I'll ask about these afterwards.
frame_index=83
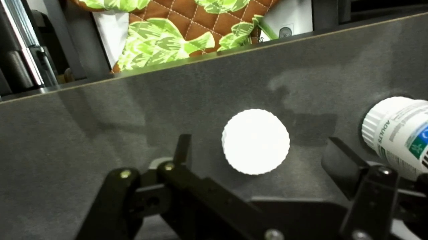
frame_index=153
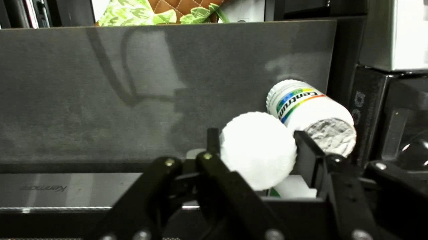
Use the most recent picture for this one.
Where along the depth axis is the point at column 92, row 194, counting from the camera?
That's 253 mm.
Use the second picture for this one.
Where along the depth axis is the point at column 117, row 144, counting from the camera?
It's 296 mm away.
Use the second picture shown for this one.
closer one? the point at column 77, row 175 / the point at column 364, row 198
It's the point at column 364, row 198.
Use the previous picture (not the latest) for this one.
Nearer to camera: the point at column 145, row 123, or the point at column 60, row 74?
The point at column 145, row 123 sits closer.
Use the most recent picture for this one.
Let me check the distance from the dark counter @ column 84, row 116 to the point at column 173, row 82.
My estimate is 112 mm.
